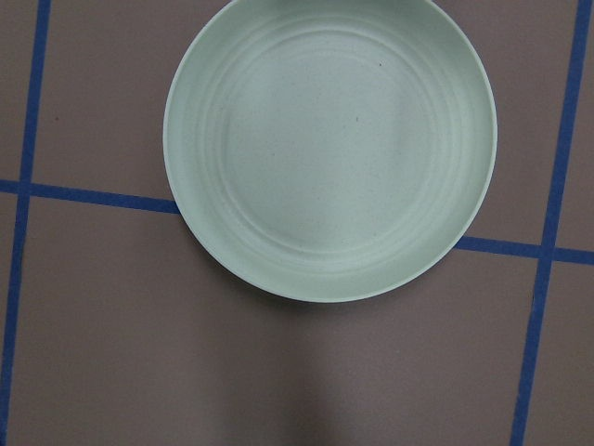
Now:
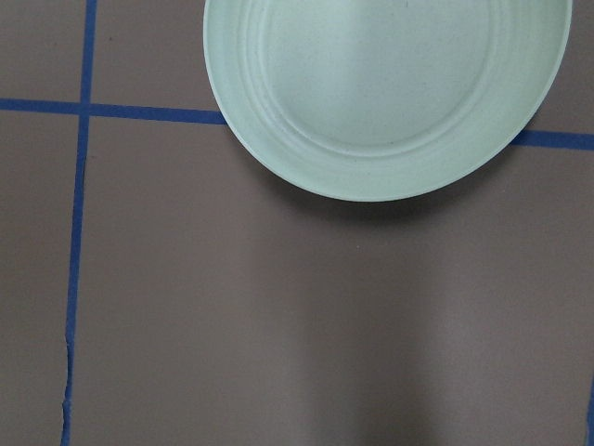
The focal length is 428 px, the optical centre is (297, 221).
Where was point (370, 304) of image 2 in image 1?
[320, 389]
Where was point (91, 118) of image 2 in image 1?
[32, 198]
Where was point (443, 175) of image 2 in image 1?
[388, 279]
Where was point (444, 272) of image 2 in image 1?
[386, 359]
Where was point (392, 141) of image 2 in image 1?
[342, 241]
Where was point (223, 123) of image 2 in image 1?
[178, 212]
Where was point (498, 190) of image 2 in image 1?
[433, 286]
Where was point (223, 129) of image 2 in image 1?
[177, 218]
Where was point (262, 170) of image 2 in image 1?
[217, 260]
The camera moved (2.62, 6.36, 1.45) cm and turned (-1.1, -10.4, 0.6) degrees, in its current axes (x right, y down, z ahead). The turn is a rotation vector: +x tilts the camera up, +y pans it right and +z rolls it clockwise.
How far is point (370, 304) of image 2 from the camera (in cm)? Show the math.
Match in image 1: (320, 389)
Lens distortion: small
With the camera's turn undone = (320, 389) rotated by (1.1, 10.4, -0.6) degrees = (401, 383)
Shift in y = 383 - 304 = 79 px
Pixels from centre = 383 - 221 = 162 px
Depth = (focal length * move down - pixels from centre * move ahead) / shift = (428 * 6.36 - 162 * 1.45) / 79 = (2722.08 - 234.9) / 79 = 2487.18 / 79 = 31.5 cm
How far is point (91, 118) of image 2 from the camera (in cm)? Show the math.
Match in image 1: (32, 198)
Lens distortion: small
With the camera's turn undone = (32, 198) rotated by (1.1, 10.4, -0.6) degrees = (129, 194)
Shift in y = 194 - 118 = 76 px
Pixels from centre = 194 - 221 = -27 px
Depth = (focal length * move down - pixels from centre * move ahead) / shift = (428 * 6.36 - (-27) * 1.45) / 76 = (2722.08 - (-39.15)) / 76 = 2761.23 / 76 = 36.3 cm
